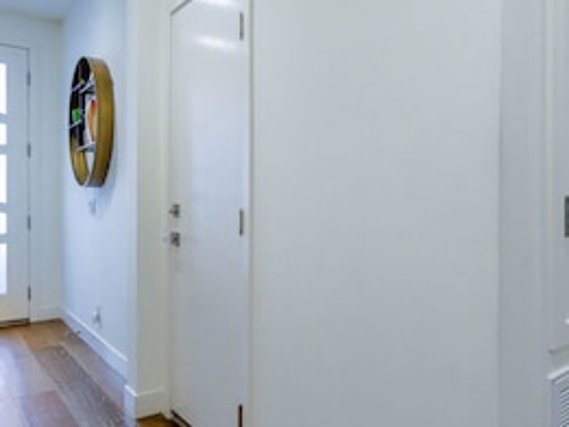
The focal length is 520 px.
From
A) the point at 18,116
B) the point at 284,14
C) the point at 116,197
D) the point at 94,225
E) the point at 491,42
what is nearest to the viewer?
the point at 491,42

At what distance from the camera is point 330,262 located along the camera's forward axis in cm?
164

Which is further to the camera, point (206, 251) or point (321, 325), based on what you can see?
point (206, 251)

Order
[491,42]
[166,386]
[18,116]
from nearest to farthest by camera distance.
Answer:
1. [491,42]
2. [166,386]
3. [18,116]

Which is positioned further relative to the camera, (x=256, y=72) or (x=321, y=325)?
(x=256, y=72)

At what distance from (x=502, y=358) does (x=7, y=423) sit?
2734 millimetres

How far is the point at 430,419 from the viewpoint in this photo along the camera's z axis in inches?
49.3

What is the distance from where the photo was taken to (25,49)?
206 inches

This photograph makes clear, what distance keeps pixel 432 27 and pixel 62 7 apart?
4.42 meters

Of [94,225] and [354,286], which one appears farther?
[94,225]

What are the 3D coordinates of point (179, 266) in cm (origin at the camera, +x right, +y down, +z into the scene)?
(-46, 27, 288)

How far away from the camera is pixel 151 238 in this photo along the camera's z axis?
3.03 metres

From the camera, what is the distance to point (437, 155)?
122cm

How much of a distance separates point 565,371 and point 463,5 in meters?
0.95

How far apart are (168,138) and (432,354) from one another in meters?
2.09

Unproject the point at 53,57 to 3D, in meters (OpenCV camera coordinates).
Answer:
(-1.86, -1.36, 5.33)

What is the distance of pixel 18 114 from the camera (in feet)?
17.2

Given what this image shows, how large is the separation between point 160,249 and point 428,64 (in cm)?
210

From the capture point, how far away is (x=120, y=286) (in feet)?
11.9

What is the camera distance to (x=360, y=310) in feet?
4.92

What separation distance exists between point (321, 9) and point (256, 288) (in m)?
1.03

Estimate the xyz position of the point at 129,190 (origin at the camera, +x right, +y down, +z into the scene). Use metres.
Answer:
(-0.74, -0.12, 3.11)

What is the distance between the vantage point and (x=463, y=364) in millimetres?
1151
